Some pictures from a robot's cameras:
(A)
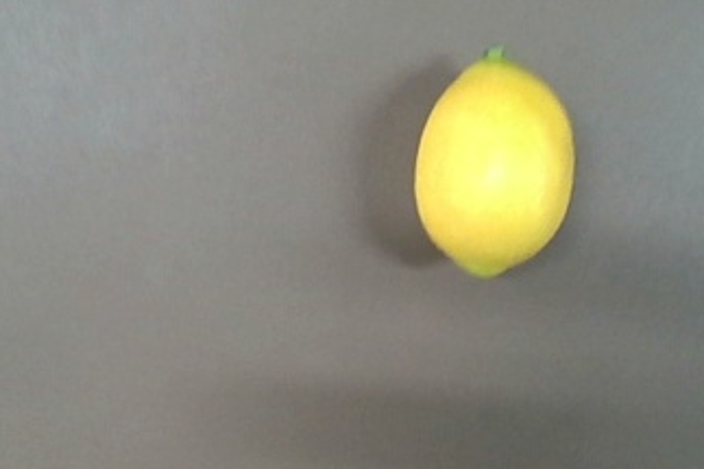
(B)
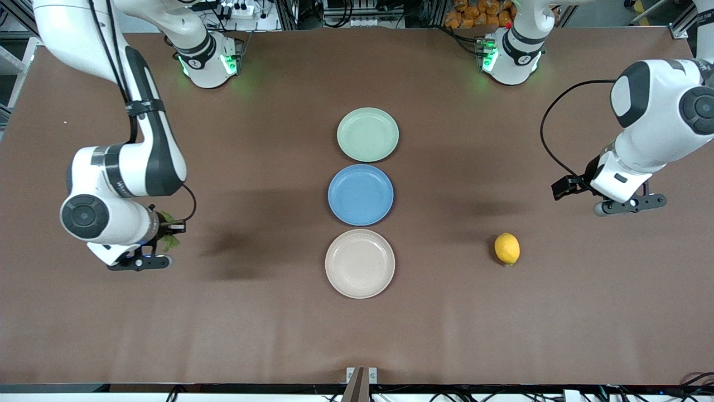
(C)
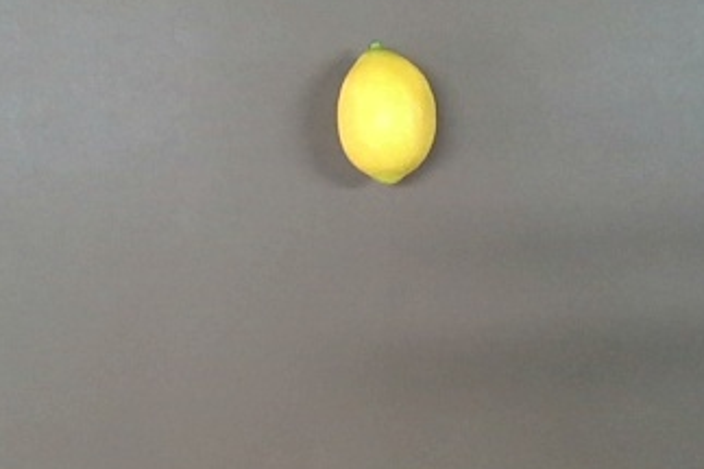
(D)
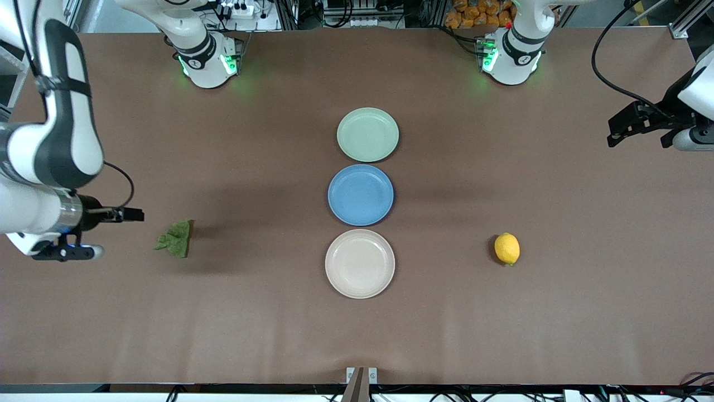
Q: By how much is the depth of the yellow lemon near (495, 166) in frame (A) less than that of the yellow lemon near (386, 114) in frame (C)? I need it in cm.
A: 21.2 cm
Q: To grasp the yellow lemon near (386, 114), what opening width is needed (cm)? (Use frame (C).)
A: 7.1 cm
